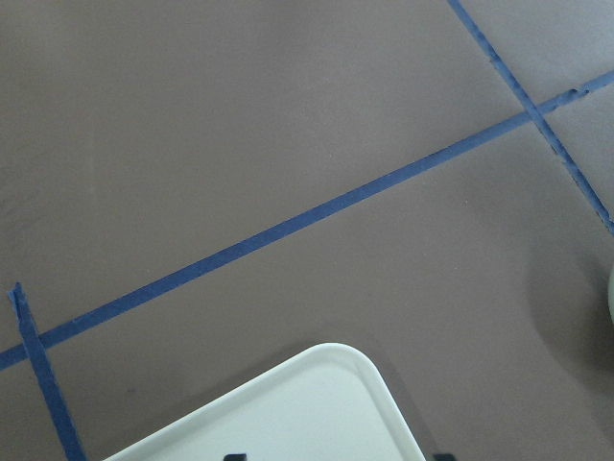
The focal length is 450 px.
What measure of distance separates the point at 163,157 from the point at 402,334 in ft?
0.676

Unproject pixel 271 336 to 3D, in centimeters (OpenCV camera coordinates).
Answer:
(-2.4, 6.7, 28.9)

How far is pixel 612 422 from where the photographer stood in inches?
11.86

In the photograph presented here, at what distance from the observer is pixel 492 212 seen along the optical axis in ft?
1.100

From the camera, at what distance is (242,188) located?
316 mm

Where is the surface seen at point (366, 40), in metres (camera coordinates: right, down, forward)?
(0.048, -0.157, 0.366)

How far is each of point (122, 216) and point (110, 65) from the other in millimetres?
119

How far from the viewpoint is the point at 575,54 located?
1.279 ft

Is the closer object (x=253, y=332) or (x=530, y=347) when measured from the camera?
(x=253, y=332)

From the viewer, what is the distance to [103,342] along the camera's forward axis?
0.276m

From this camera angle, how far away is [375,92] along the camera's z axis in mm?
352

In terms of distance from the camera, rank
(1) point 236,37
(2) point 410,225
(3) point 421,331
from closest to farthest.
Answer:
(3) point 421,331 → (2) point 410,225 → (1) point 236,37

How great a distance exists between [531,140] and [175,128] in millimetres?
278

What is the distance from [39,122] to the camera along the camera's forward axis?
12.22 inches

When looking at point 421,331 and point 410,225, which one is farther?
point 410,225

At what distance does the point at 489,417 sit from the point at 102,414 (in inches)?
9.58

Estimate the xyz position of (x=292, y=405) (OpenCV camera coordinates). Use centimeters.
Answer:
(-1.0, 10.7, 27.8)

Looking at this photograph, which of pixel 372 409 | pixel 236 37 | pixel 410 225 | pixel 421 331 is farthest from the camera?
pixel 236 37

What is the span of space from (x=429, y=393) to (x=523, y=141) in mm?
211

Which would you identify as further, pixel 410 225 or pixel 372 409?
pixel 410 225

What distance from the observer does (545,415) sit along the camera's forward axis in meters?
0.297

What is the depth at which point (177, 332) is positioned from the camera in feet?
0.927

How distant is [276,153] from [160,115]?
3.47 inches
